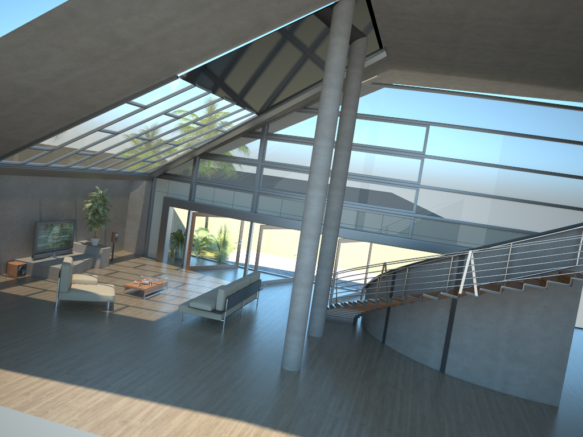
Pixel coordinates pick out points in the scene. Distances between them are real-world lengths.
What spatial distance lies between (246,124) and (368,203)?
4.36 meters

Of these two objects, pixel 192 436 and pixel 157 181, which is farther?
pixel 157 181

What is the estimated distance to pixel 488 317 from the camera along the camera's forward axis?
33.1 ft

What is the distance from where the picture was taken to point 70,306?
37.5 ft

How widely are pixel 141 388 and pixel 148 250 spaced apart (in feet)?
35.1

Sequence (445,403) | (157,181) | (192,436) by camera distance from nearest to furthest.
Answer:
(192,436), (445,403), (157,181)

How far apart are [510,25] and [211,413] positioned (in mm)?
8873

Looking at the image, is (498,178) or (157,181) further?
(157,181)

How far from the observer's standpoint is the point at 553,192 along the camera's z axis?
1464 centimetres

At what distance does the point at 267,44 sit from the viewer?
31.9ft

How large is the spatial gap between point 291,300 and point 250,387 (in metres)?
1.79

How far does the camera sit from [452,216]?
14962mm

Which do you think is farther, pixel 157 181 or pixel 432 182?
pixel 157 181

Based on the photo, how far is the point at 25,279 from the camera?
13075 millimetres

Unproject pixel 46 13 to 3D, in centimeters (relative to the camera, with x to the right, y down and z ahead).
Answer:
(-311, -261, 642)

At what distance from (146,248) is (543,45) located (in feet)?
45.3

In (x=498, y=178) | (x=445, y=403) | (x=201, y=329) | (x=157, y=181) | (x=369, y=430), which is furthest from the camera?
(x=157, y=181)

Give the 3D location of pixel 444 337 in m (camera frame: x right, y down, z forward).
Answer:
(3.22, 2.51, 10.63)

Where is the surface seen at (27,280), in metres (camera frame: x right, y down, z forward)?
(-6.80, 1.60, 12.99)

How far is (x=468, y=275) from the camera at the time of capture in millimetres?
10324

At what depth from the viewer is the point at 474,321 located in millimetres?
10237

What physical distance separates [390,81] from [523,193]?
5384 mm

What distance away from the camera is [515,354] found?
9.86 m
